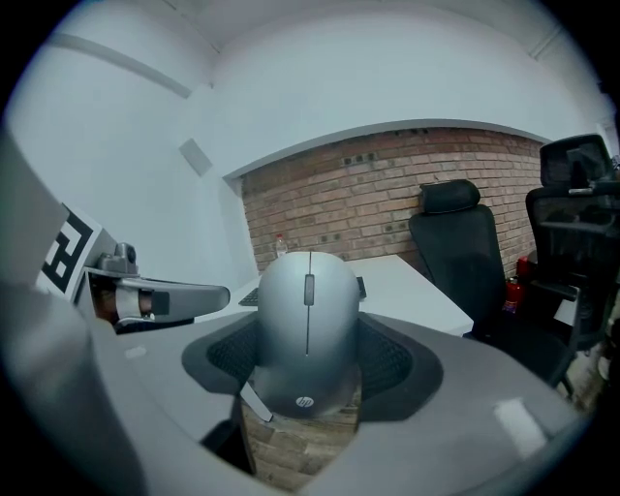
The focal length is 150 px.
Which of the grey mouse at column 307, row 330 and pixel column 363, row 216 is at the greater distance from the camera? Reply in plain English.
That's pixel column 363, row 216.
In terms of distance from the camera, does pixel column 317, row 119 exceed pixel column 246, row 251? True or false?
False.
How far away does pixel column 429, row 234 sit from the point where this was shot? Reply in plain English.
I'd say 0.548 m.
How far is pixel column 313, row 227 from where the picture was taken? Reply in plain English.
Somewhere near 0.854 m.
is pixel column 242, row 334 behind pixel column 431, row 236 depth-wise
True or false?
False.
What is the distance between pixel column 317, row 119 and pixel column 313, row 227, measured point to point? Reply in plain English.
Roughly 0.580 m in a straight line.
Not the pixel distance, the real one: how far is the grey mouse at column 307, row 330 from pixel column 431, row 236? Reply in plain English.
The distance is about 0.720 m.
